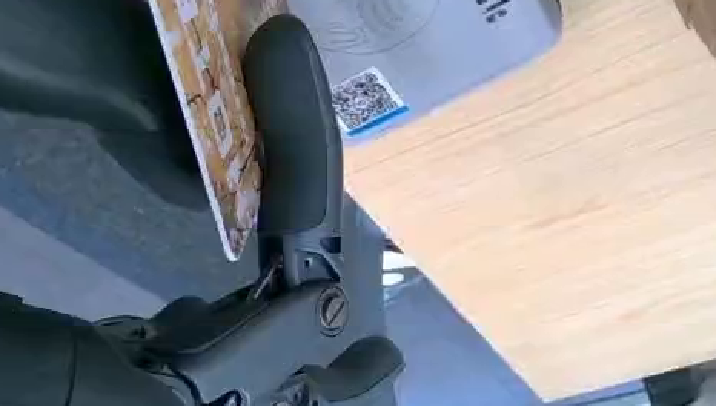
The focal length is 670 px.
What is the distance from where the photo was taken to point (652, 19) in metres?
0.251

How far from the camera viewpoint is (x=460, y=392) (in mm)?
2830

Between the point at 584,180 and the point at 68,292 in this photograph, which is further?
the point at 68,292

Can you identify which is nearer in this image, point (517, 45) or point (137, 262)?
point (517, 45)

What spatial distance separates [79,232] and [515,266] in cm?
139.5

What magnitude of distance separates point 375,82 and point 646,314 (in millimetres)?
347

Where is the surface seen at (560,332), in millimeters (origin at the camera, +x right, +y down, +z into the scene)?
(139, 90, 483)

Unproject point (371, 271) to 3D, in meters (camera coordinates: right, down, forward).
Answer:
(0.024, 0.151, 1.495)

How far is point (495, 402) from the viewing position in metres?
2.959

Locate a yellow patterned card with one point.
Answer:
(208, 26)

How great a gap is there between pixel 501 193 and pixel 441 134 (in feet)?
0.191

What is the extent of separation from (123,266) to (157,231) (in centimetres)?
19.7

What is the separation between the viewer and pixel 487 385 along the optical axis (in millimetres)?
2783

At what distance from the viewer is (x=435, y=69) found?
0.698 ft

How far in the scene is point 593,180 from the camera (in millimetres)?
332

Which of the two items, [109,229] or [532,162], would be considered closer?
[532,162]

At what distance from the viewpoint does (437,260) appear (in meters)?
0.374

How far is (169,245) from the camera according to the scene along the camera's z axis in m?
1.650
